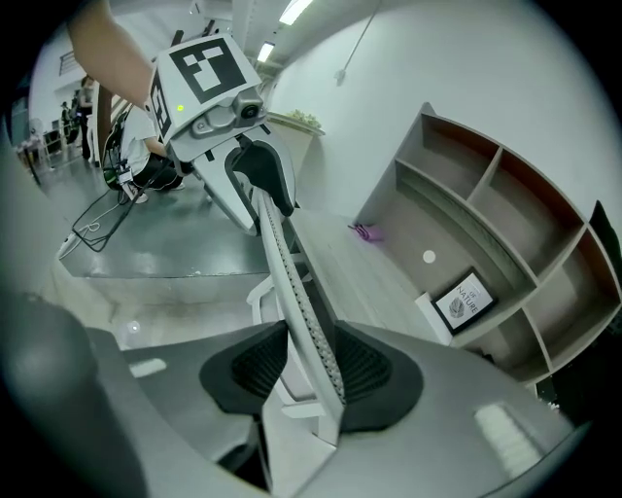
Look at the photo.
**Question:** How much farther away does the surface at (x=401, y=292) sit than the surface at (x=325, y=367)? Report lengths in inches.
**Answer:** Subtracting the depth of the surface at (x=325, y=367) from that of the surface at (x=401, y=292) gives 14.4 in.

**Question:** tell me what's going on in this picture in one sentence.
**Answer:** a fisheye view shows two grippers holding a long, thin, pale object in a room with a shelf unit on the right and people in the background on the left.

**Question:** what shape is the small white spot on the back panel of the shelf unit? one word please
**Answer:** round

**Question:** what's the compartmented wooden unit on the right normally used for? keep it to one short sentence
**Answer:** it's used for storing or displaying things.

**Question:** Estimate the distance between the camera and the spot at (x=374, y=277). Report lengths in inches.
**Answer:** The camera is separated from the spot at (x=374, y=277) by 17.5 in.

